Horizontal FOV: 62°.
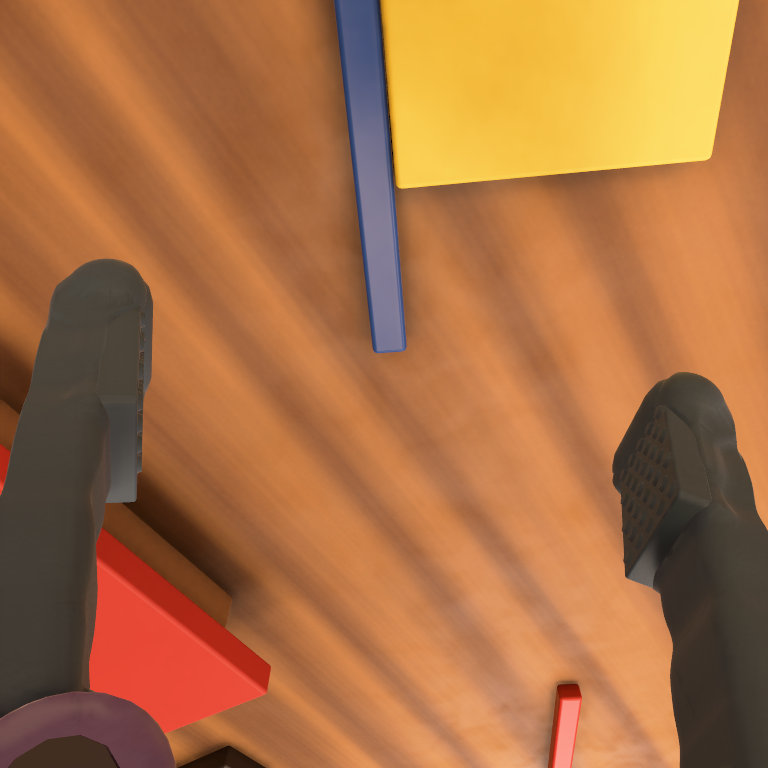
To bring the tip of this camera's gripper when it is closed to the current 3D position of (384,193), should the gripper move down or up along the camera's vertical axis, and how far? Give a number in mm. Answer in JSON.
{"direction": "up", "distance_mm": 60}

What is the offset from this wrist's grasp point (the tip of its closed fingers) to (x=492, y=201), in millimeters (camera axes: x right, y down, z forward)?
(34, -61, 85)

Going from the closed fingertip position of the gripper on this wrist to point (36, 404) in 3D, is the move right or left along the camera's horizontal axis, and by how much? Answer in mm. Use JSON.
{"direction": "left", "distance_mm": 52}

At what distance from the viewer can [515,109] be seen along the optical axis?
0.193 meters

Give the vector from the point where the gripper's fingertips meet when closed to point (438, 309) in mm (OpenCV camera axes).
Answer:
(17, -26, 107)

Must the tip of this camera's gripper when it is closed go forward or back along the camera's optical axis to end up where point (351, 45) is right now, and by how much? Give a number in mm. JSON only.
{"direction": "forward", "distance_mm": 50}

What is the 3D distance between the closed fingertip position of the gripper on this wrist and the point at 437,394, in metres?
0.130

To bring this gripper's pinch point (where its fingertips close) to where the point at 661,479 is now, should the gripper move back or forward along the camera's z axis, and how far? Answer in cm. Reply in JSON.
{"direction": "back", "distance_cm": 2.5}

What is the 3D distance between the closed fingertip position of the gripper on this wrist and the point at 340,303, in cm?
11.2

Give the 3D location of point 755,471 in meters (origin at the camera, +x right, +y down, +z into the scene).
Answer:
(0.166, 0.039, 0.286)

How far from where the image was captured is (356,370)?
25.8 cm

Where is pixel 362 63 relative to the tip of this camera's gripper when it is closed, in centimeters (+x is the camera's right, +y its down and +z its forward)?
(-1.0, -9.2, 5.3)

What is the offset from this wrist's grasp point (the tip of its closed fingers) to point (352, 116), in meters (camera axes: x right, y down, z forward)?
(-0.013, -0.080, 0.061)

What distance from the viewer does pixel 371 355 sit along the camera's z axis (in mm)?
254

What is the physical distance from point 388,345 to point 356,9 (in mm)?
109

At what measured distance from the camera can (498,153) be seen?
0.657ft

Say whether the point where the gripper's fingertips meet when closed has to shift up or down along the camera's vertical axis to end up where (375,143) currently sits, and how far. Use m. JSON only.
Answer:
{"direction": "up", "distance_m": 0.073}

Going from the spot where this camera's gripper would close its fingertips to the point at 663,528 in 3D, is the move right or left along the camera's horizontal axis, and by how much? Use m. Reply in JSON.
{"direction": "right", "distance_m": 0.043}
